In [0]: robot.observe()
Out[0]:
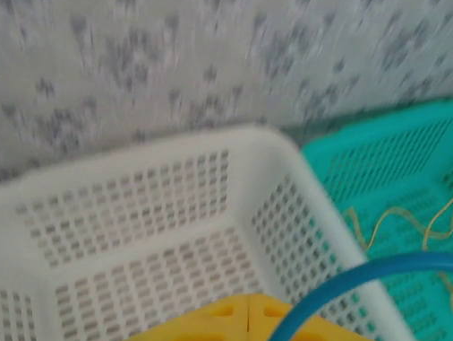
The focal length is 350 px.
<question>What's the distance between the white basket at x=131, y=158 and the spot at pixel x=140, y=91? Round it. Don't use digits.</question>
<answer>Five centimetres</answer>
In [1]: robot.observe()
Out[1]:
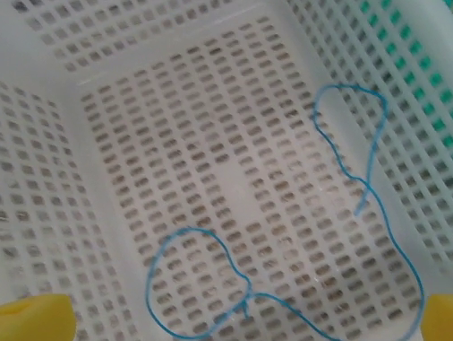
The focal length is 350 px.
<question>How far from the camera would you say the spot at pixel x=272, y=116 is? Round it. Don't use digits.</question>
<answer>Twenty-seven centimetres</answer>
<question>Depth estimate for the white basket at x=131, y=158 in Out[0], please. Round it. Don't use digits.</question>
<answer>Twenty-seven centimetres</answer>
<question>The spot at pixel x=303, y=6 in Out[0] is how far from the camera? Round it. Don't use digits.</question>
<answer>Twenty-four centimetres</answer>
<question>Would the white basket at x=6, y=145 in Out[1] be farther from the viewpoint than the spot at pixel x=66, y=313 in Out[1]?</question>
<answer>Yes</answer>
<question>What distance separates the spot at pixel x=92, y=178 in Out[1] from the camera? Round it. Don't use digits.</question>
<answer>Twenty-seven centimetres</answer>
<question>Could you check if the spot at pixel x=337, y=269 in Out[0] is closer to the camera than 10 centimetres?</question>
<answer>No</answer>
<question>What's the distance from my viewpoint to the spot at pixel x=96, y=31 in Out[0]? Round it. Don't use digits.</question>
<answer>Twenty-two centimetres</answer>
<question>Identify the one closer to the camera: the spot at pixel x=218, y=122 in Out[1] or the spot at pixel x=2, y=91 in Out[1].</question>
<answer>The spot at pixel x=2, y=91 in Out[1]</answer>
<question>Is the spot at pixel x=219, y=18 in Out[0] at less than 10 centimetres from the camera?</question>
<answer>No</answer>
